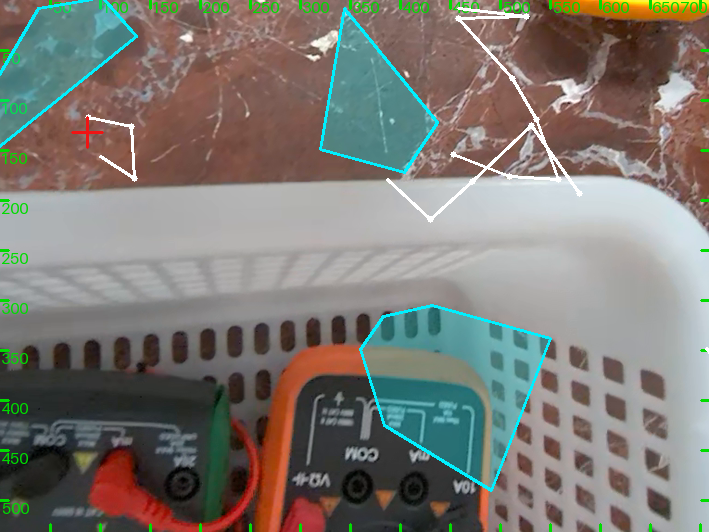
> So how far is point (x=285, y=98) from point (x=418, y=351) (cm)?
10.0 cm
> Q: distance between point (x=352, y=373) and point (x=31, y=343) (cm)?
I'd say 10.9 cm.
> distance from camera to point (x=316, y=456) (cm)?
Roughly 21.2 cm from the viewpoint.
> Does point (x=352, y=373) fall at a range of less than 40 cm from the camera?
yes
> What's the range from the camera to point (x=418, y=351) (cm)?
I'd estimate 22.8 cm.
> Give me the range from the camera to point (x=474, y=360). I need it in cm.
About 24.8 cm from the camera.
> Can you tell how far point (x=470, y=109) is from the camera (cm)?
I'd estimate 24.8 cm.
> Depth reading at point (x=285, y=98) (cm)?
Around 23.5 cm.
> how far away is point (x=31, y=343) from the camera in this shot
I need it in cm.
The depth is 22.4 cm.
